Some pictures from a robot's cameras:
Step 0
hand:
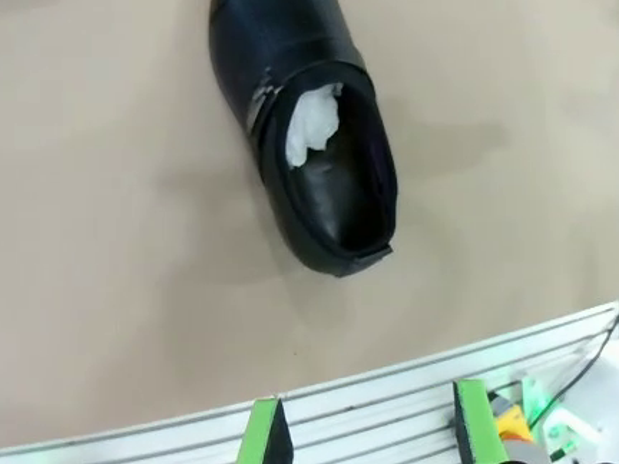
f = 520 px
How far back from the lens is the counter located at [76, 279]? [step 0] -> I'd estimate 35.0cm.
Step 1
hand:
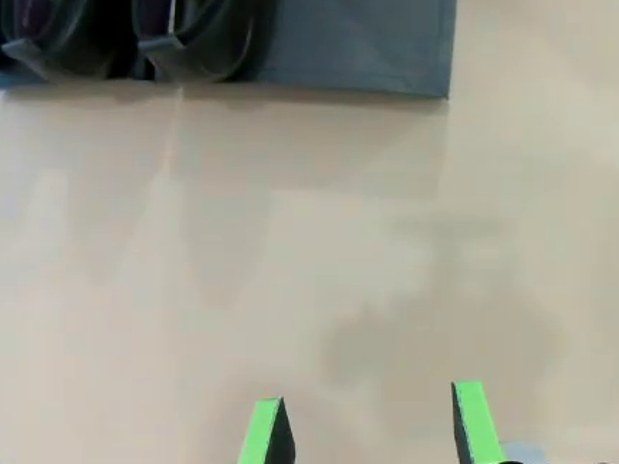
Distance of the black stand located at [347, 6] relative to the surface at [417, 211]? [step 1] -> Estimated: 16.0cm.
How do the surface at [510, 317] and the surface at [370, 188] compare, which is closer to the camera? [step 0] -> That's the surface at [370, 188].
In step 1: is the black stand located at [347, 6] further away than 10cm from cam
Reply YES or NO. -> YES.
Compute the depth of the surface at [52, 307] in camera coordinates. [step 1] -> Maybe 45.0cm.
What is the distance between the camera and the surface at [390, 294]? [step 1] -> Roughly 38.8cm from the viewpoint.
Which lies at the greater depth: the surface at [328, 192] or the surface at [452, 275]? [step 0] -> The surface at [452, 275].
